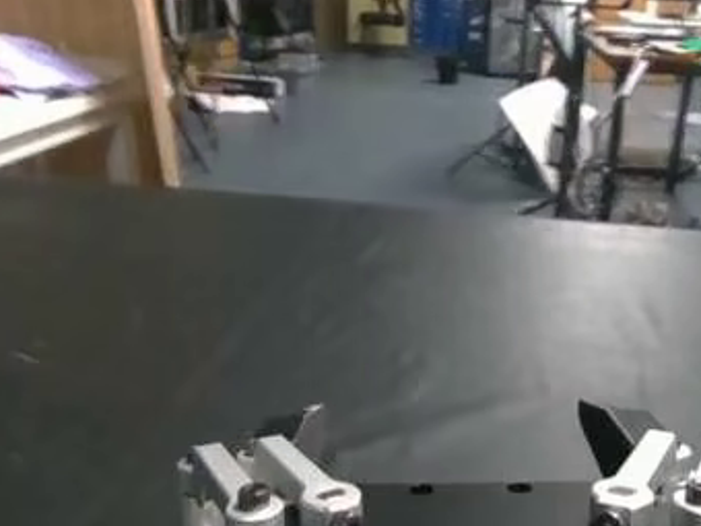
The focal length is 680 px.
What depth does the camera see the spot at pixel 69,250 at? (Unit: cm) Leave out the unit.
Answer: 55.3
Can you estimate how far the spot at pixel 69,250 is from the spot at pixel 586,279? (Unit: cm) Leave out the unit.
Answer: 39.7
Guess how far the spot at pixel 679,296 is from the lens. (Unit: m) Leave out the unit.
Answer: 0.452
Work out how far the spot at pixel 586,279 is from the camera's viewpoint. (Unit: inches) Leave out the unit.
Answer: 18.9
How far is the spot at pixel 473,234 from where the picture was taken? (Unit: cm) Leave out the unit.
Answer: 56.1
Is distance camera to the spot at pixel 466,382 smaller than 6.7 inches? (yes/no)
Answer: no
